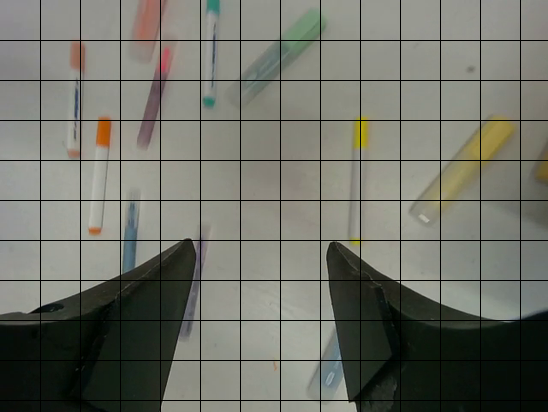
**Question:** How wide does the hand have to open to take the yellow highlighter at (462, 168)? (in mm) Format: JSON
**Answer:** {"estimate_mm": 28}

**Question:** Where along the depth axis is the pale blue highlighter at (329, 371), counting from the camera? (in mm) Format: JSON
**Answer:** {"estimate_mm": 323}

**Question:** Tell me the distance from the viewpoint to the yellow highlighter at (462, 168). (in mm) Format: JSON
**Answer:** {"estimate_mm": 307}

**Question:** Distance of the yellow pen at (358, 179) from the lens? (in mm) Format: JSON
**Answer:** {"estimate_mm": 324}

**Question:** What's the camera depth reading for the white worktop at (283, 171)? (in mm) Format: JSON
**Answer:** {"estimate_mm": 336}

